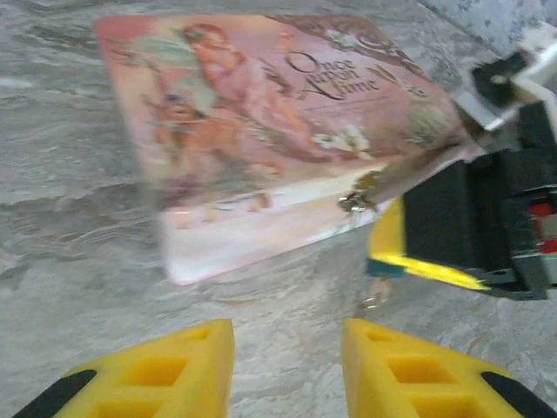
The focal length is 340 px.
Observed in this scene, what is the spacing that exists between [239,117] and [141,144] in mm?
58

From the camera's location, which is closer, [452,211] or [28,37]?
[452,211]

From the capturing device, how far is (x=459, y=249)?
0.137m

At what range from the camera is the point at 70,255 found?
21.7cm

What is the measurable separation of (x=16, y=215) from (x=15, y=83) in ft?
0.475

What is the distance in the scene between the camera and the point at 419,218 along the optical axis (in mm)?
156

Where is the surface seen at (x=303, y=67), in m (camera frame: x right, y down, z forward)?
(0.019, -0.101, 0.243)

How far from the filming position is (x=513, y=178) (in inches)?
5.16

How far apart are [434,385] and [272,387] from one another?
6.27 inches

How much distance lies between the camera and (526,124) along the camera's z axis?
0.142 meters

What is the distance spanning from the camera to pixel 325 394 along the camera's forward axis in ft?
0.663

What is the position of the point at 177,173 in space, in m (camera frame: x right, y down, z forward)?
(-0.048, -0.017, 0.165)

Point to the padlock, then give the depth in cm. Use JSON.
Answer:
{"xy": [381, 267], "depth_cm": 18.8}

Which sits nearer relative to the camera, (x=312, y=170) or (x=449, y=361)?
(x=449, y=361)

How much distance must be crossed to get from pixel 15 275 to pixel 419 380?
228 mm

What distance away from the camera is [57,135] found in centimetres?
27.2

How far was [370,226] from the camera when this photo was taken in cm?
28.7

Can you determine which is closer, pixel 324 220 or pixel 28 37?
pixel 324 220
